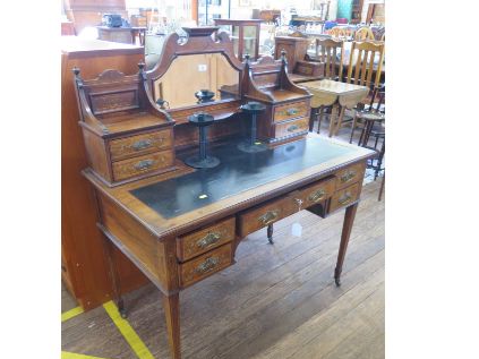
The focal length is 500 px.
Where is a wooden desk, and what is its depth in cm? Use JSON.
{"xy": [224, 213], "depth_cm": 192.8}
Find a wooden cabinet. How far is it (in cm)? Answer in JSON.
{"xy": [77, 188], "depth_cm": 234.6}
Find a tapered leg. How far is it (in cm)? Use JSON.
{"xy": [173, 338], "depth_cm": 209.3}
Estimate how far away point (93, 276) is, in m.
2.638
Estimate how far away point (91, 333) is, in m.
2.552
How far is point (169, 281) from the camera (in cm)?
191.5
